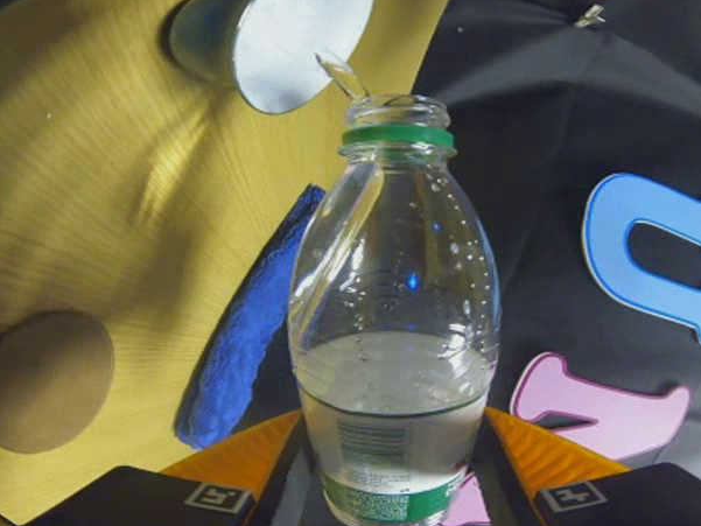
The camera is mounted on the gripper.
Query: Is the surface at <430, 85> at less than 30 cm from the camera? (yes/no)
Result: No
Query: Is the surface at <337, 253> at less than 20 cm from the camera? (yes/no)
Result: Yes
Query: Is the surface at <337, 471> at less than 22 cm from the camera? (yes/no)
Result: Yes
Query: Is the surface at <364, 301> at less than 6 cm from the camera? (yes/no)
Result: No
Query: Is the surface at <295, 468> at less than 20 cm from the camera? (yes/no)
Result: Yes
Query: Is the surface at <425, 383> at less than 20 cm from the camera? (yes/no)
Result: Yes
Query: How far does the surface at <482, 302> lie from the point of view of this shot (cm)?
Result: 9.8 cm
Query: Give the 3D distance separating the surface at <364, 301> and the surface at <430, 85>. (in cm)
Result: 65.5 cm
